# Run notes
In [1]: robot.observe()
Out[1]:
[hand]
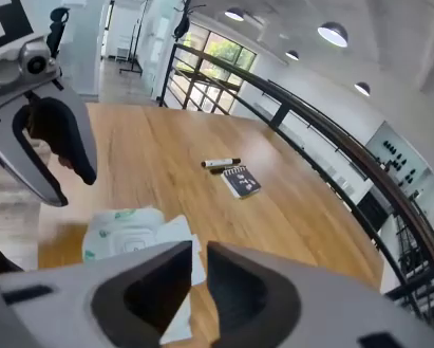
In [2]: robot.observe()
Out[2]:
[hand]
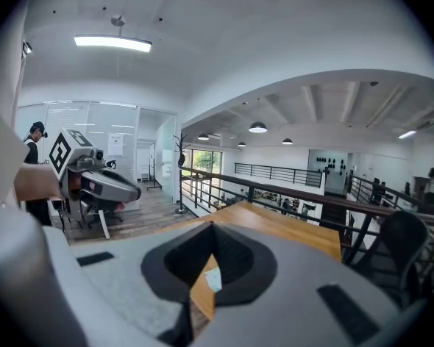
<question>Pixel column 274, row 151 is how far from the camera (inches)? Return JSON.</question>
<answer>{"value_in": 222.3}</answer>
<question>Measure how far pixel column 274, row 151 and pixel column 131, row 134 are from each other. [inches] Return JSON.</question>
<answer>{"value_in": 243.4}</answer>
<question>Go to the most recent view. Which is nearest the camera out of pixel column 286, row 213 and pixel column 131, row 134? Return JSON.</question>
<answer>{"value": "pixel column 286, row 213"}</answer>
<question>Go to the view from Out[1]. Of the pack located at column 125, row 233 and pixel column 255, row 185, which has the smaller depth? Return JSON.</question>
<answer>{"value": "pack located at column 125, row 233"}</answer>
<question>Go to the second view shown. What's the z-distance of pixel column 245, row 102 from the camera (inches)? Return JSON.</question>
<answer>{"value_in": 54.3}</answer>
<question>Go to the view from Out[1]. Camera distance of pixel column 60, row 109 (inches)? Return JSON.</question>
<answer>{"value_in": 4.1}</answer>
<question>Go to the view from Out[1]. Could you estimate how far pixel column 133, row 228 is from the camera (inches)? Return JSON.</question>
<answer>{"value_in": 8.1}</answer>
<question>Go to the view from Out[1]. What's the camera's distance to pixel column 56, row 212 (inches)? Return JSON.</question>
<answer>{"value_in": 7.5}</answer>
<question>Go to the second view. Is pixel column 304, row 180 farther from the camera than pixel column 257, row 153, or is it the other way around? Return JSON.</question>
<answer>{"value": "pixel column 257, row 153"}</answer>
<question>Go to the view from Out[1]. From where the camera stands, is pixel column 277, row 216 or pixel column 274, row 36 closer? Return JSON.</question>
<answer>{"value": "pixel column 277, row 216"}</answer>
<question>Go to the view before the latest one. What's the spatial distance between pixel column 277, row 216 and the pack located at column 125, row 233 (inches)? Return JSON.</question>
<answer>{"value_in": 14.3}</answer>
